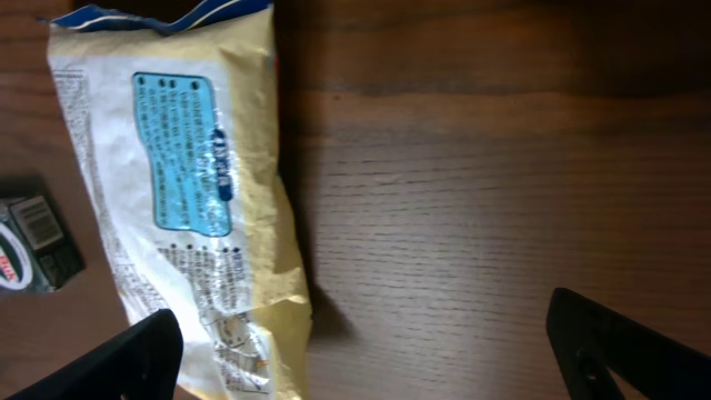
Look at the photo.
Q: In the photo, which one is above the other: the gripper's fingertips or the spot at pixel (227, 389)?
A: the gripper's fingertips
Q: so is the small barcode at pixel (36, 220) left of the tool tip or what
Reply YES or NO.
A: YES
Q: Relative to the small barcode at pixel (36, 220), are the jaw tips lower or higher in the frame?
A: lower
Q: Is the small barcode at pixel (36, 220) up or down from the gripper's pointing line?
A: down
